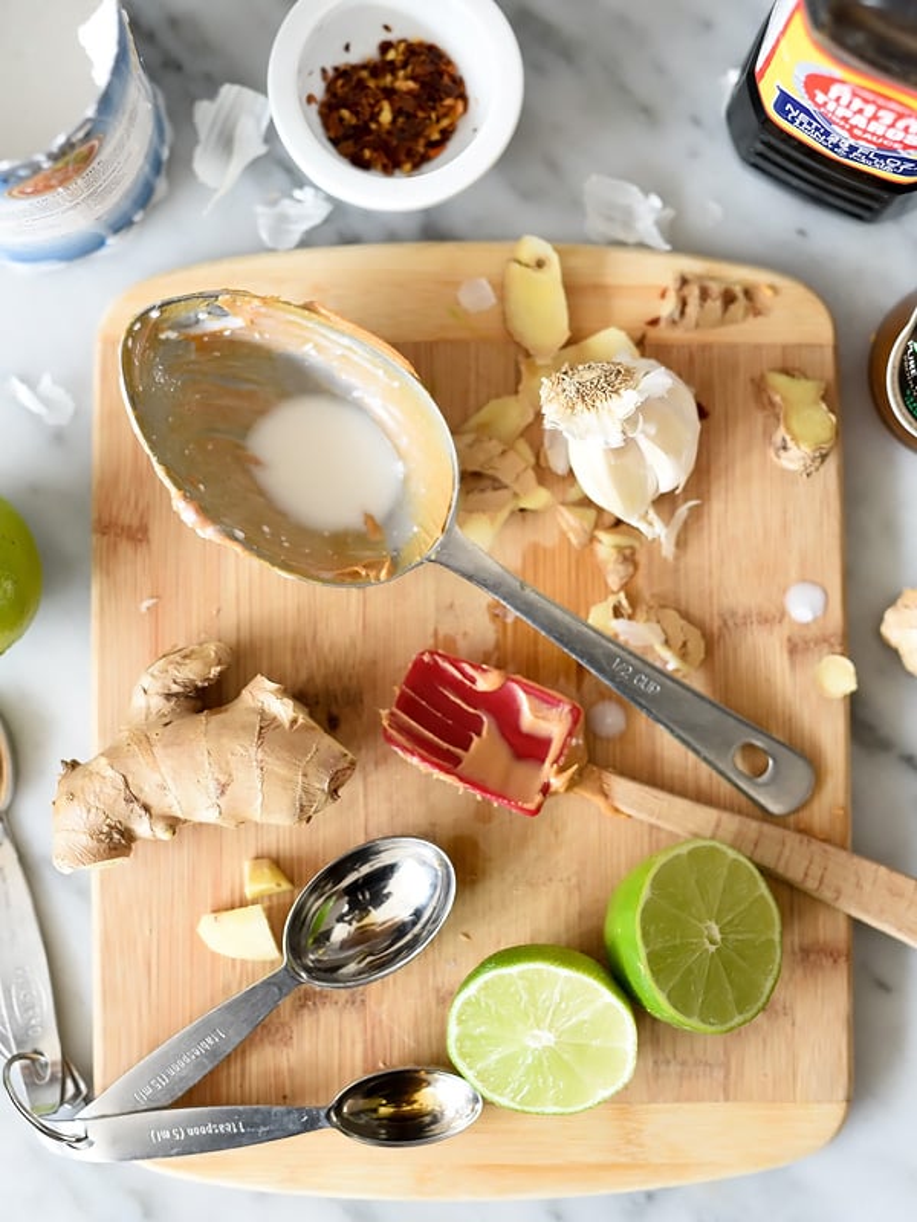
### Let's figure out how wide the green lime at pixel (541, 1030) is. No need to be exact. Reply in plain English.
50 millimeters or so.

### How far away does the green lime at pixel (541, 1030) sit from the point where this was shot? No need to be exact. Reply in plain English.
Maybe 476 millimeters.

